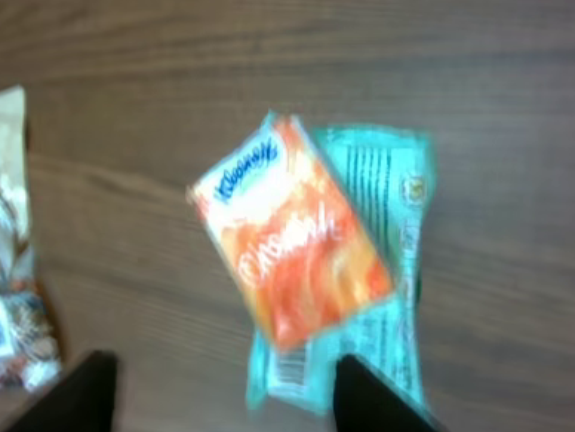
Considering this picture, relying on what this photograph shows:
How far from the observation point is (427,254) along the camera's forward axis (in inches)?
11.77

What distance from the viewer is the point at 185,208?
328 mm

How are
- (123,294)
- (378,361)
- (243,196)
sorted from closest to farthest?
(243,196), (378,361), (123,294)

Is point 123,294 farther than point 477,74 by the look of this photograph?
Yes

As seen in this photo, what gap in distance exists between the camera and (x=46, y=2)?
35.5cm

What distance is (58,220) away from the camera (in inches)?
13.62

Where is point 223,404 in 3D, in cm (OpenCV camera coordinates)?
(-4.3, 12.5, 31.9)

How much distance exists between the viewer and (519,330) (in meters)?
0.29

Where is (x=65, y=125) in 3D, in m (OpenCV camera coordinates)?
(-0.169, -0.069, 0.348)

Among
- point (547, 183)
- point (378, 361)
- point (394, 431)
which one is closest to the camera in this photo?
point (394, 431)

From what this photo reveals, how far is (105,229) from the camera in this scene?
33.9 centimetres

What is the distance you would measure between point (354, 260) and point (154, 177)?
7.95 inches

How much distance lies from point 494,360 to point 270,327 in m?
0.17

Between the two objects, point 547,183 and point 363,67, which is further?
point 363,67

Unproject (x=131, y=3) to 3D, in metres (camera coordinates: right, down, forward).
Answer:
(-0.116, -0.158, 0.341)

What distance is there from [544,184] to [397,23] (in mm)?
129

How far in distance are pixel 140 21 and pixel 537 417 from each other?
1.172 feet

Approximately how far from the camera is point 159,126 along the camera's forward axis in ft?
1.09

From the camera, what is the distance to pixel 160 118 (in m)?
0.33

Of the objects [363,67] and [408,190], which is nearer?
[408,190]

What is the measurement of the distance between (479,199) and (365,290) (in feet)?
0.49

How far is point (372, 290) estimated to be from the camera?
0.17 m

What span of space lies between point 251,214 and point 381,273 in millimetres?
51
